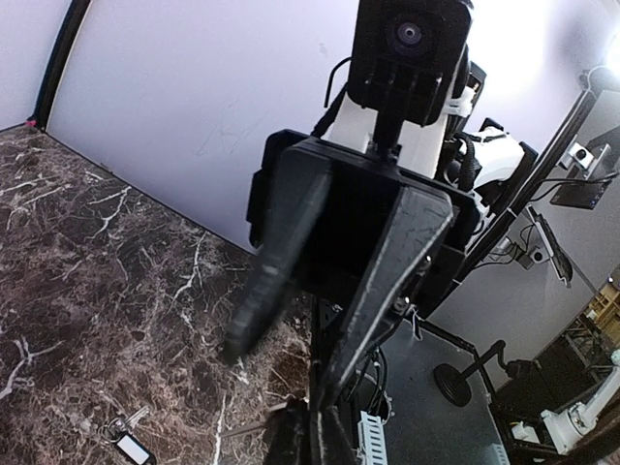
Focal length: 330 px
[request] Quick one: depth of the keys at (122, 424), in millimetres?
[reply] I'd estimate 251 mm.
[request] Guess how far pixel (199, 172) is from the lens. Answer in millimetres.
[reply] It's about 640 mm away.
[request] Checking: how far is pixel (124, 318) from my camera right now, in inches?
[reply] Maybe 14.0 in.
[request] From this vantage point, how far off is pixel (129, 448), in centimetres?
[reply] Depth: 23.6 cm.
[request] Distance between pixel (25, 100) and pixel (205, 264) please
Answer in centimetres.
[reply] Roughly 54.7 cm in a straight line.
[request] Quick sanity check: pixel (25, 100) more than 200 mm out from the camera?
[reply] Yes
